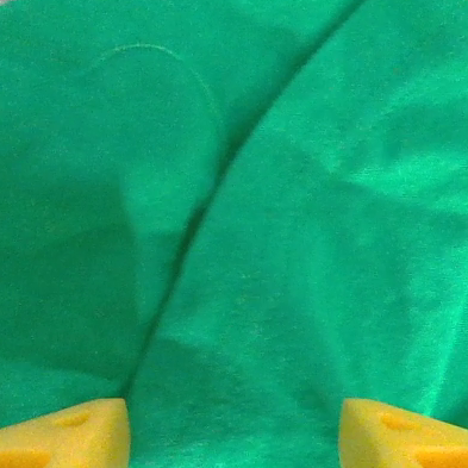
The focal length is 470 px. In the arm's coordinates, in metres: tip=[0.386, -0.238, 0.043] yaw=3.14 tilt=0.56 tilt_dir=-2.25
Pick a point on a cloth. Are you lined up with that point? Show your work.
Cloth: at (236, 198)
Where the gripper would land: (209, 400)
Error right in the image ≈ 0.007 m
Error up in the image ≈ 0.047 m
Image right, in the arm's axes = (cos(yaw), sin(yaw)) = (cos(3.14), sin(3.14)) = (-1.000, 0.002)
Image up, in the arm's axes = (-sin(yaw), cos(yaw)) = (-0.002, -1.000)
Move = error right × image right + error up × image up = 0.007 × (-1.000, 0.002) + 0.047 × (-0.002, -1.000) = (-0.007, -0.047) m
New position = tip + move = (0.386, -0.238) + (-0.007, -0.047) = (0.379, -0.285) m
Distance to move = √((-0.007)² + (-0.047)²) = 0.048 m
Lined up (within 0.02 m)? 0.048 ≥ 0.02, so no
